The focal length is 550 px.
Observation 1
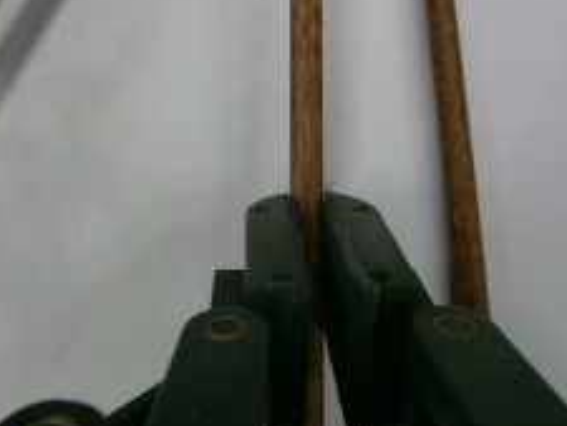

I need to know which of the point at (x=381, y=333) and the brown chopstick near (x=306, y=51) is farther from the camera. The brown chopstick near (x=306, y=51)
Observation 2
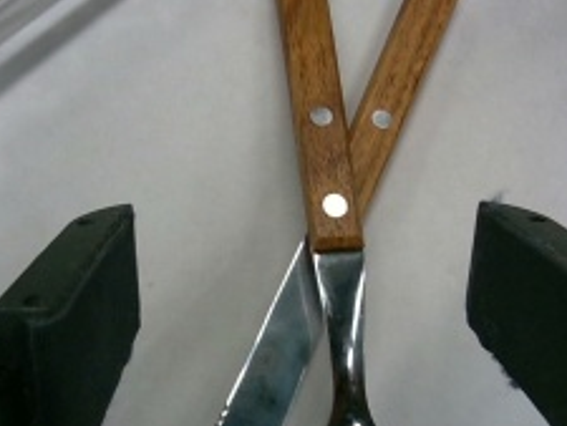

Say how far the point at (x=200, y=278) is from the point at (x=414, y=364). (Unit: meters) 0.062 metres
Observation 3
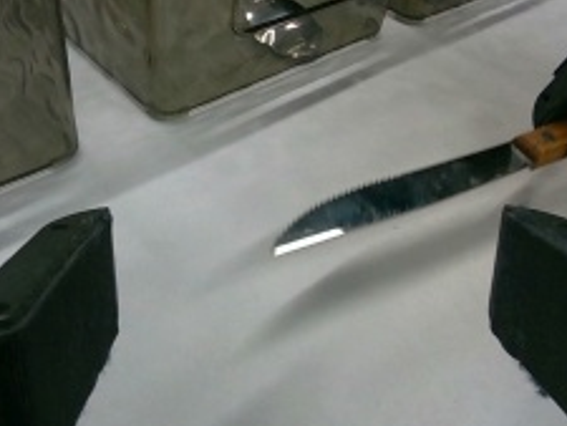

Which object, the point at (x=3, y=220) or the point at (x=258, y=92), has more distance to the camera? The point at (x=258, y=92)
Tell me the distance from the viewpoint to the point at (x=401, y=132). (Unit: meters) 0.245 metres
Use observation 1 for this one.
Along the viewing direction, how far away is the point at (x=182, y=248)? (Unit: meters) 0.122 metres
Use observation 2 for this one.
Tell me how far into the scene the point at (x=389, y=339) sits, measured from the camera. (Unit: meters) 0.151 metres
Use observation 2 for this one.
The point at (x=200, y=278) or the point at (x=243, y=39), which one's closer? The point at (x=200, y=278)
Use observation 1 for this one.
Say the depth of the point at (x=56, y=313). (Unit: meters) 0.122 metres
